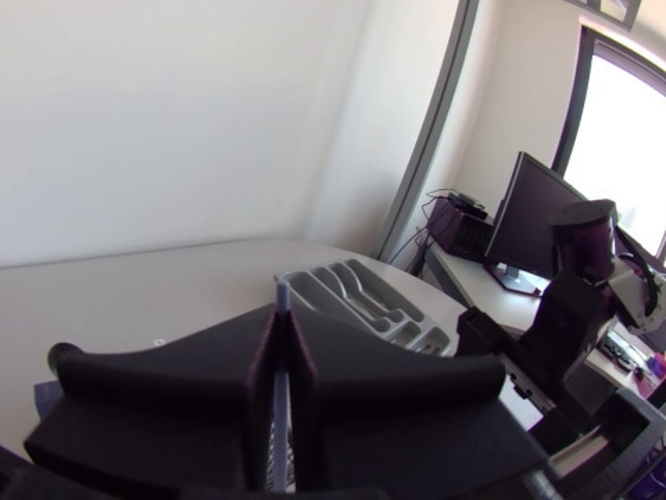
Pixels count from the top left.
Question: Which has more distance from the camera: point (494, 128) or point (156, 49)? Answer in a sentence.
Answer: I think point (494, 128).

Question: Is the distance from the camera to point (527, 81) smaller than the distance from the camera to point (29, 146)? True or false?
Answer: False

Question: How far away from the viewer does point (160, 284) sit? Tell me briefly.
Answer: Maybe 55.6 centimetres.

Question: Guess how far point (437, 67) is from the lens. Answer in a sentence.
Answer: I'd estimate 118.5 centimetres.

